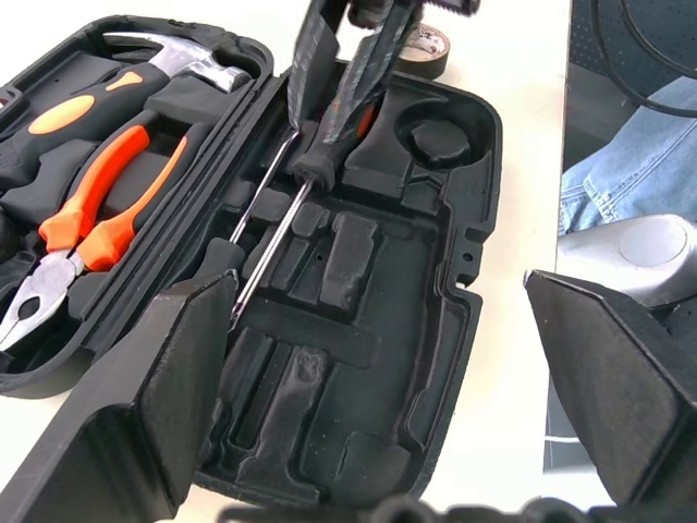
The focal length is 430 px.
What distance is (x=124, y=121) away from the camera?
0.251 m

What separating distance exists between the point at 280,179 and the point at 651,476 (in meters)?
0.210

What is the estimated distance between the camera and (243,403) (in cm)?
17.3

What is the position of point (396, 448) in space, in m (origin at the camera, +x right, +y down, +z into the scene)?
(0.019, 0.073, 0.169)

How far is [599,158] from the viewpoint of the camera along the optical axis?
76.5cm

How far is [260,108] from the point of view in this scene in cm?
24.8

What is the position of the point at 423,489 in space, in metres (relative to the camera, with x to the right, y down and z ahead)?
(0.026, 0.080, 0.151)

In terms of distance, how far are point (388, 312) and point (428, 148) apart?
104 millimetres

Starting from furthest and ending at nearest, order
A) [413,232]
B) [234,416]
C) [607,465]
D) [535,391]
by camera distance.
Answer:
1. [413,232]
2. [535,391]
3. [234,416]
4. [607,465]

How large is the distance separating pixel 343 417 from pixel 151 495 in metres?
0.123

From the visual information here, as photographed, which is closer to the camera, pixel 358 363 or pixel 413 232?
pixel 358 363

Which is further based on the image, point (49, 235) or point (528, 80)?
point (528, 80)

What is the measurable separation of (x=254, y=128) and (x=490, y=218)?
5.36 inches

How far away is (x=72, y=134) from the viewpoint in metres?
0.236

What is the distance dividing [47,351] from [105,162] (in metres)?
0.100

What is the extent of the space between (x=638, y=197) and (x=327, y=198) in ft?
2.193

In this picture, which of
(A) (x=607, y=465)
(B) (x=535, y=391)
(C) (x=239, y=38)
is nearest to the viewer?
(A) (x=607, y=465)

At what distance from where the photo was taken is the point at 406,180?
0.764 ft

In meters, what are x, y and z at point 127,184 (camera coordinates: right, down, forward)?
(-0.116, -0.041, 0.227)

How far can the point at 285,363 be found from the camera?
18.5 centimetres

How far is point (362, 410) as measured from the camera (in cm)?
18.4

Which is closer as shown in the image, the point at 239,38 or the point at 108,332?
the point at 108,332

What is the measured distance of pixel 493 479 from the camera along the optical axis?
178 millimetres
